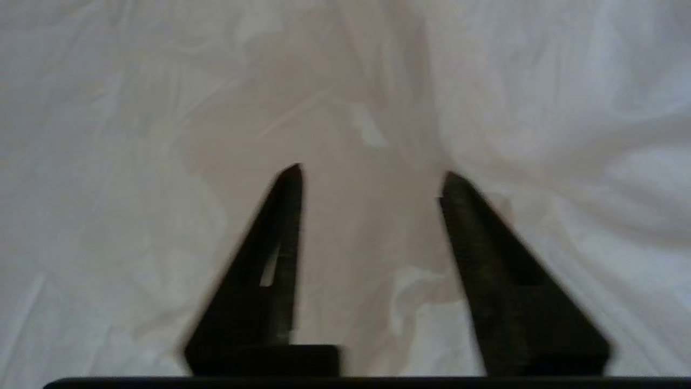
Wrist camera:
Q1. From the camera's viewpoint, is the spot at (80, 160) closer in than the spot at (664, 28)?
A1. no

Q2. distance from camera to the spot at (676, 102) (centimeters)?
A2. about 18.2 centimetres

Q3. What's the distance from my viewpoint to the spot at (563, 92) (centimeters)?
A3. about 18.1 centimetres

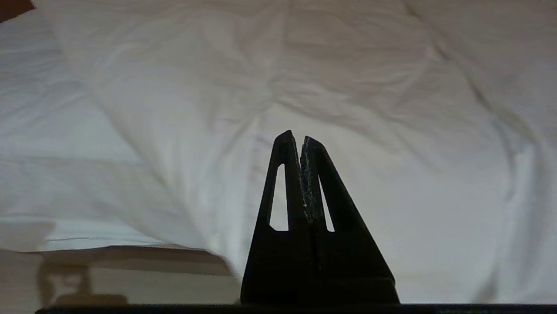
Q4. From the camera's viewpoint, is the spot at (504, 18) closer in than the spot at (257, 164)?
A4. no

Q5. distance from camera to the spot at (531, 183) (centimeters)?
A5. about 40.3 centimetres

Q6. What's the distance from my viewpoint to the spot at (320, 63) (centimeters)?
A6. about 59.3 centimetres

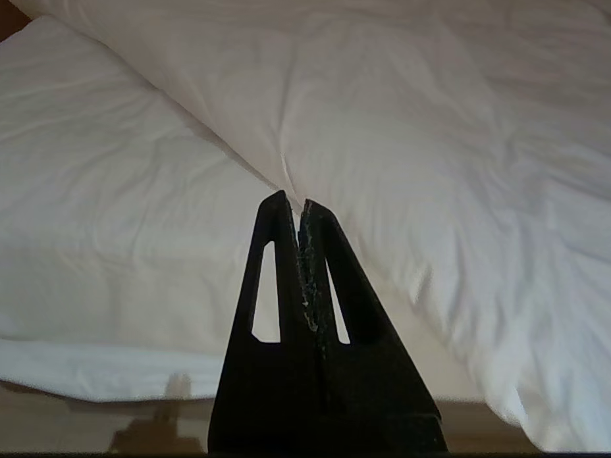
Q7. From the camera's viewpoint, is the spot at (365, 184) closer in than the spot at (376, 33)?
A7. yes

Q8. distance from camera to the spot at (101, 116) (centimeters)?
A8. about 55.0 centimetres

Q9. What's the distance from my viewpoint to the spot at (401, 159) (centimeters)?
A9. about 42.5 centimetres

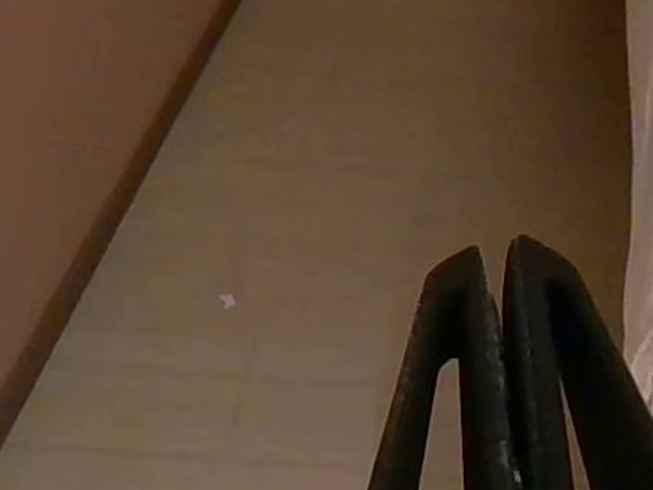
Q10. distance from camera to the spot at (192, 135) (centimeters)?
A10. about 161.5 centimetres

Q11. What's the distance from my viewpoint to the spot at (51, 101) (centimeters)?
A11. about 124.1 centimetres

